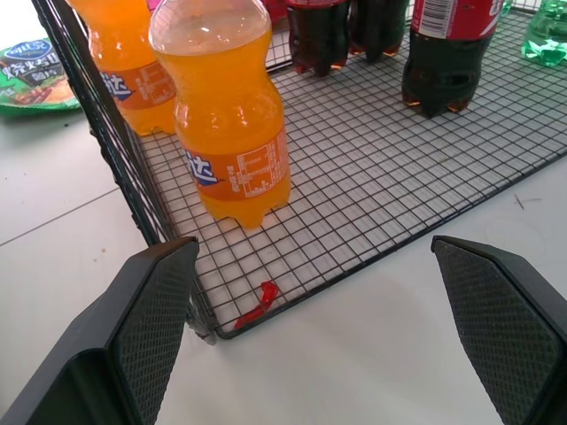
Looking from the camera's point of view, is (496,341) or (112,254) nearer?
(496,341)

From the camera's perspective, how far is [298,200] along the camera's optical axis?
25.3 centimetres

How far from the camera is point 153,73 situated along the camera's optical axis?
0.923ft

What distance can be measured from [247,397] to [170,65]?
0.162m

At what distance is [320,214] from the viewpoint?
240 mm

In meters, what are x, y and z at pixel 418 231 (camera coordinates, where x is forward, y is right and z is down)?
(0.221, 0.085, 0.011)

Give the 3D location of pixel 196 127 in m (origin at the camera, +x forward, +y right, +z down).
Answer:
(0.184, -0.046, -0.046)

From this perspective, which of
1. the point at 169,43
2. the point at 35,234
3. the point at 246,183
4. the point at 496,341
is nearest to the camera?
the point at 496,341

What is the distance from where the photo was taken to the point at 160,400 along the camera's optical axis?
0.247 feet

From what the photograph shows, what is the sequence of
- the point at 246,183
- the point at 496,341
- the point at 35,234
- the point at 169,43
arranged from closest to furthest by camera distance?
1. the point at 496,341
2. the point at 169,43
3. the point at 246,183
4. the point at 35,234

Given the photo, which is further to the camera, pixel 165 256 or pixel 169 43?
pixel 169 43

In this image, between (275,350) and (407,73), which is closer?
(275,350)

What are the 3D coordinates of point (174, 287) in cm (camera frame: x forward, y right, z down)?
(8.6, -2.7, 1.8)

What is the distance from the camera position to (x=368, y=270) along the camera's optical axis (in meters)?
0.207

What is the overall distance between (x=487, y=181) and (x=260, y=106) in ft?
0.551

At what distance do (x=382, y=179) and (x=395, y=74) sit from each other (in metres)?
0.161

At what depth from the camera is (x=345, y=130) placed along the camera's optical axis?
0.988 feet

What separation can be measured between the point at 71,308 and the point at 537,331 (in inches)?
9.20

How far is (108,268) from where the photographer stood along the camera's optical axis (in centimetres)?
22.8

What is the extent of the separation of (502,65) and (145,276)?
0.409 m

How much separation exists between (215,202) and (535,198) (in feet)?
0.686

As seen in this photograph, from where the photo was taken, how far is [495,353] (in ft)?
0.244

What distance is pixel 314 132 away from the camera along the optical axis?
0.997 ft
